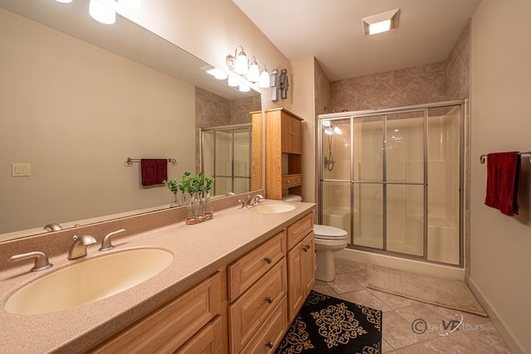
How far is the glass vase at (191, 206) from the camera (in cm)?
135.5
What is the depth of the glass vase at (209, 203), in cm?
143.9
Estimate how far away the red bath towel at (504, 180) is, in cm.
132.8
